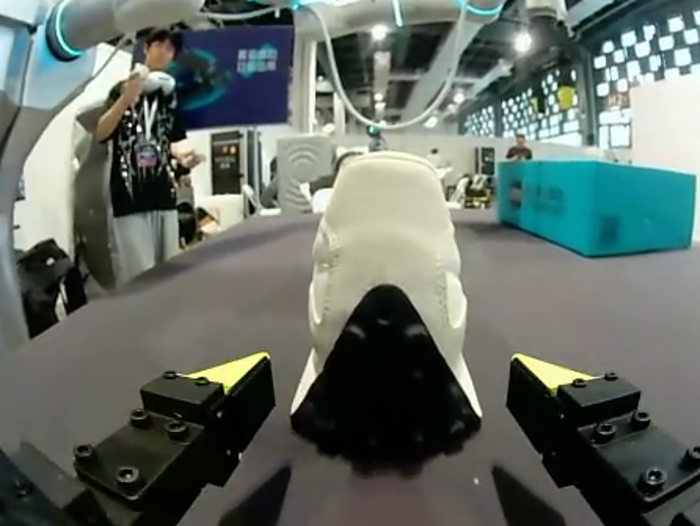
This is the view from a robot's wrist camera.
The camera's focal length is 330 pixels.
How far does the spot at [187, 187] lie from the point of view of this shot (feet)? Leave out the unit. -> 11.2
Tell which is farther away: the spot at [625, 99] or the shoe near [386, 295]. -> spot at [625, 99]
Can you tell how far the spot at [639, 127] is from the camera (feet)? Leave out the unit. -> 11.6
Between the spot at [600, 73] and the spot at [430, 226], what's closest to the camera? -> spot at [430, 226]
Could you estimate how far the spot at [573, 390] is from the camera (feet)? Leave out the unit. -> 0.2
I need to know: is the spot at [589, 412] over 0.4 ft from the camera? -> nope
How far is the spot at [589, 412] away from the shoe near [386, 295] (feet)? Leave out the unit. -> 0.2
